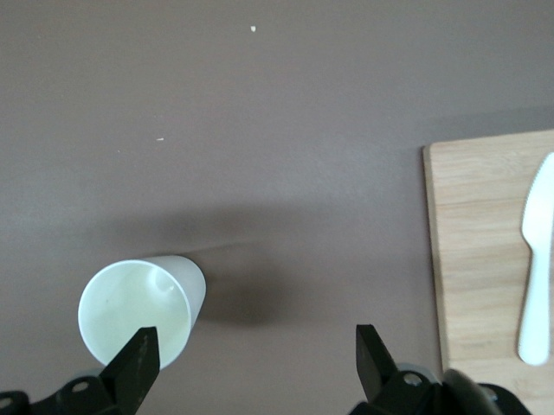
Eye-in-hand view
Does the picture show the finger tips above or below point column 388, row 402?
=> Above
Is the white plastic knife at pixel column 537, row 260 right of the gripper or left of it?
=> Right
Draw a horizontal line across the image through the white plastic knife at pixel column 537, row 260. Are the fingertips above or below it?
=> Below
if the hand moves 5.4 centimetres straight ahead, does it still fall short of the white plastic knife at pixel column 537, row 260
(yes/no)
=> Yes
